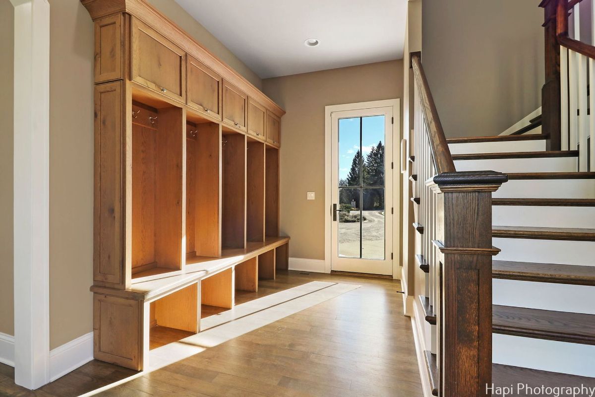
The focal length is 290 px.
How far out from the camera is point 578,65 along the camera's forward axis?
2.02 metres

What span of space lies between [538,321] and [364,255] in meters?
2.92

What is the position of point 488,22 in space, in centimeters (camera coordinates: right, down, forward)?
(221, -205, 334)

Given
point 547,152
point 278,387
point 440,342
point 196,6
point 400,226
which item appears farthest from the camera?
point 400,226

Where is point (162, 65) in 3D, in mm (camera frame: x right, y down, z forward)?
(-1035, -1023, 2211)

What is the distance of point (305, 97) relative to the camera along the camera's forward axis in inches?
175

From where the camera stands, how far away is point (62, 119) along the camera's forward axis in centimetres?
185

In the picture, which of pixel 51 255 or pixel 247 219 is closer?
pixel 51 255

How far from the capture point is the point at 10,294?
6.22 feet

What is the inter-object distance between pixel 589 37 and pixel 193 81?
350 centimetres

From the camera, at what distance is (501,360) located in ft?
4.47

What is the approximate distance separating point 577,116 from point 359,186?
243cm

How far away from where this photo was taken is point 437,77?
3.48 m

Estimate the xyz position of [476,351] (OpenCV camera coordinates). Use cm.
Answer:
(57, 49, 92)

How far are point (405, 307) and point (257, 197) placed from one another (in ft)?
7.50

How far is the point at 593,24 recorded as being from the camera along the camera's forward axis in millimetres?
2211

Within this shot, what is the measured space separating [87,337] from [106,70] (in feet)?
6.04

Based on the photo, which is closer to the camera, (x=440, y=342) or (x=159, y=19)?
(x=440, y=342)

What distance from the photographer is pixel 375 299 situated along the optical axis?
3207mm

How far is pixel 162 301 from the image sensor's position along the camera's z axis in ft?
8.32

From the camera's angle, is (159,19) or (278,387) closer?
(278,387)

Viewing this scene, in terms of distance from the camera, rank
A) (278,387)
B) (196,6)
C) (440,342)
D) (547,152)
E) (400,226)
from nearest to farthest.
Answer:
1. (440,342)
2. (278,387)
3. (547,152)
4. (196,6)
5. (400,226)

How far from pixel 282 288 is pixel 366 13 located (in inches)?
128
